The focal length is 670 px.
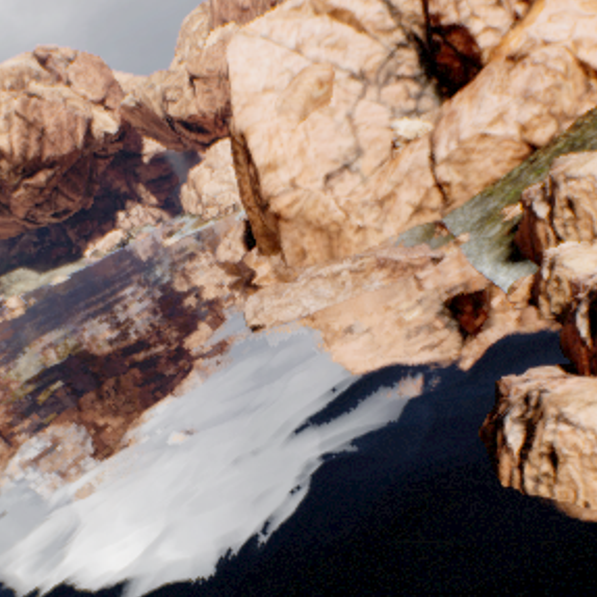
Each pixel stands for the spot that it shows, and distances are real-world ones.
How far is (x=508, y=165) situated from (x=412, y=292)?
1645 centimetres

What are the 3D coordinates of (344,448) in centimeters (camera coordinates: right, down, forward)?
(171, 589, 2508)

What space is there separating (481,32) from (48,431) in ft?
147

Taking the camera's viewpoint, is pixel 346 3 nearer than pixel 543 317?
No

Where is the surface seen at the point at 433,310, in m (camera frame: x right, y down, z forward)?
(6.85, 1.00, 35.49)

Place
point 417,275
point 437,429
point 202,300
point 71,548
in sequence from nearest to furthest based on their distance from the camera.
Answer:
point 437,429 → point 71,548 → point 417,275 → point 202,300

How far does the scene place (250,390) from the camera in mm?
34877

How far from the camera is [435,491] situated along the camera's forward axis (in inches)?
798

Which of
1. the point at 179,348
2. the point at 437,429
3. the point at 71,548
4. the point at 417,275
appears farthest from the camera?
the point at 179,348

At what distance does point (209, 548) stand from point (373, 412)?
896cm

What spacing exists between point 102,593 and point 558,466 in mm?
15339

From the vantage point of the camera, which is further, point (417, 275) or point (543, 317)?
point (417, 275)

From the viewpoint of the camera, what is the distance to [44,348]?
71.4 metres

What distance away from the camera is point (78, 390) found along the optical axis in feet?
161

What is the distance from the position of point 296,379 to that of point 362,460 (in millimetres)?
10432

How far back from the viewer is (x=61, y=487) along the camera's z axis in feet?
105

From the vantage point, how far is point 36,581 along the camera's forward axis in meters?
23.9

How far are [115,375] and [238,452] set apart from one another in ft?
76.4

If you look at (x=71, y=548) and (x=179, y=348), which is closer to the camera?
(x=71, y=548)

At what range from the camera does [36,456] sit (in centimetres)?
3816

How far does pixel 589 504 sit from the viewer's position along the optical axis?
1725 centimetres

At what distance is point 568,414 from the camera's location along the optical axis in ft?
60.0

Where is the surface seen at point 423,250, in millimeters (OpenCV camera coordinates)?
(8126, -2665, 46525)
